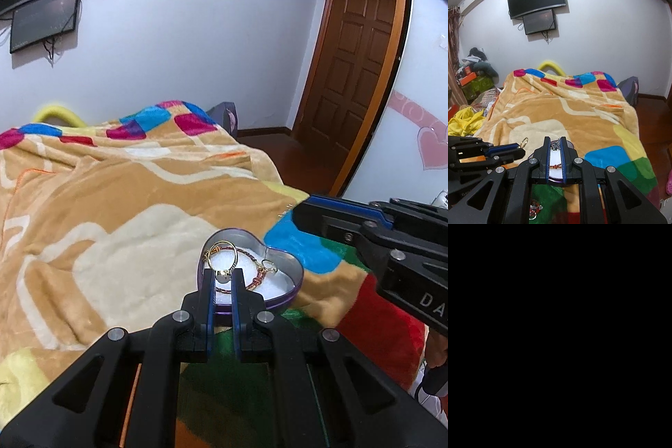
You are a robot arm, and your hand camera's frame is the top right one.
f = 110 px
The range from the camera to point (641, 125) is nine hundred seventy millimetres.
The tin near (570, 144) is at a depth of two hundred twenty millimetres.
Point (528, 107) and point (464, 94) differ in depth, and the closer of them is point (528, 107).
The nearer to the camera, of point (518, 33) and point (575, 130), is point (575, 130).
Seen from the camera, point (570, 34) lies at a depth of one thousand thirty-four millimetres.
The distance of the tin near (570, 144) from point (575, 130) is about seventy-two millimetres.
